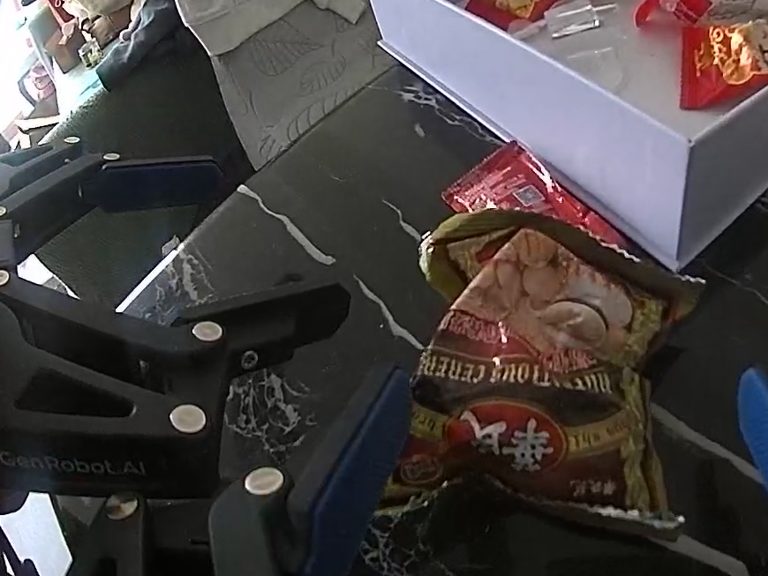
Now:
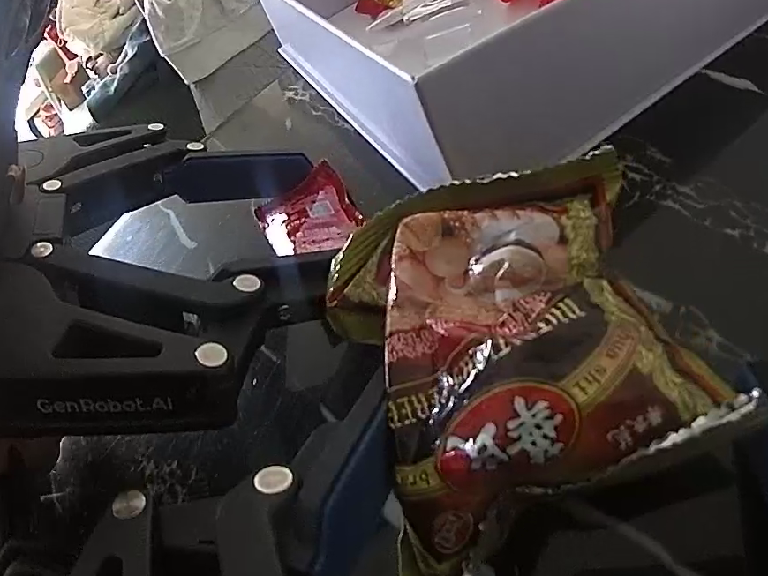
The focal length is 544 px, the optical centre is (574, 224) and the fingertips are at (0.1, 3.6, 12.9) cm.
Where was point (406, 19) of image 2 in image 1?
[557, 36]
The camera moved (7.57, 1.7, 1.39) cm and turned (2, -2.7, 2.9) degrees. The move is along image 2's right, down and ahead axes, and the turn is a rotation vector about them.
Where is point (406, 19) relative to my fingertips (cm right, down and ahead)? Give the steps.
In image 1: (557, 36)
Lens distortion: too large to triangulate
Depth by eye: about 24.7 cm
Right of the camera: about -8.3 cm
Down from the camera: about -10.1 cm
Offset = (right, down, depth) - fingertips = (-8.3, -10.1, 24.7) - (0.1, 3.6, 12.9) = (-8.4, -13.7, 11.8) cm
Would closing now pinch that exact spot? no
